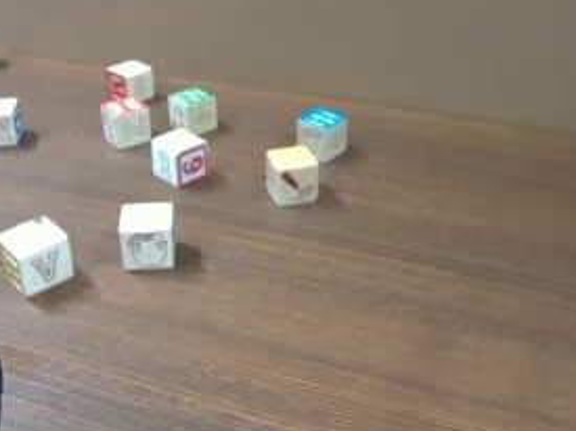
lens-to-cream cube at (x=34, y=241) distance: 15 inches
